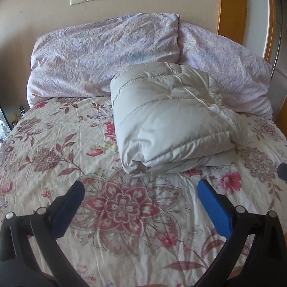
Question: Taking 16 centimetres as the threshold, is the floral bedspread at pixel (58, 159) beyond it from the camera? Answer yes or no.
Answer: Yes.

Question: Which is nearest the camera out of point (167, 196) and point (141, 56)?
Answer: point (167, 196)

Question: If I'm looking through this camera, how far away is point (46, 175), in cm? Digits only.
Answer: 21.8

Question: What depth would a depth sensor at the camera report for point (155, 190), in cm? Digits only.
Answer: 22.3

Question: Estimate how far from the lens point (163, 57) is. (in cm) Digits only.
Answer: 39.1

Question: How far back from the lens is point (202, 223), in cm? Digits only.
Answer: 17.9

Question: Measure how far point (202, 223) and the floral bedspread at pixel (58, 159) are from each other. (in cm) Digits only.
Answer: 30.5

